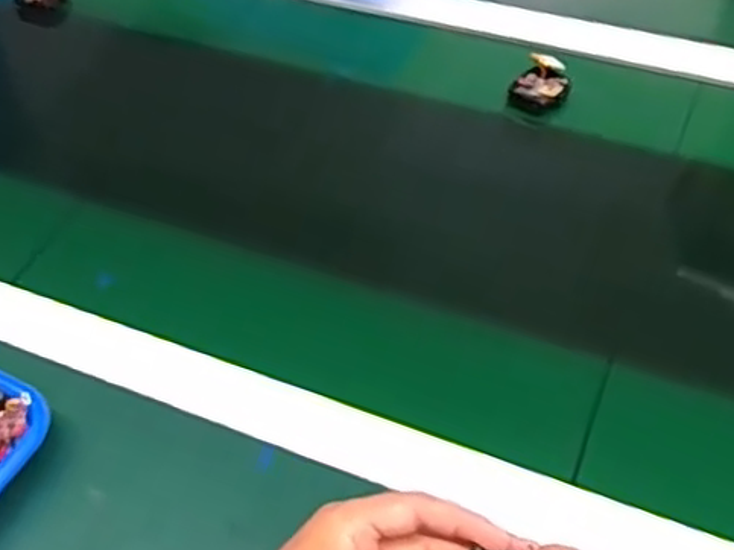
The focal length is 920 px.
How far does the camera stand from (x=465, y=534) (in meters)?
0.417

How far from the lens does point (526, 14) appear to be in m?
0.810

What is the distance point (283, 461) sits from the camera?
522mm

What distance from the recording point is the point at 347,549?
0.415m

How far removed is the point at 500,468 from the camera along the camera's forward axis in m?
0.817

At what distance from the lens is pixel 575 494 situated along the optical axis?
0.780 metres

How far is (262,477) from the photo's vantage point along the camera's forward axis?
0.516 m

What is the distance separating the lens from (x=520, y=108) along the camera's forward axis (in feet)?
2.436

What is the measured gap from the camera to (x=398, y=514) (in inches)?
16.54
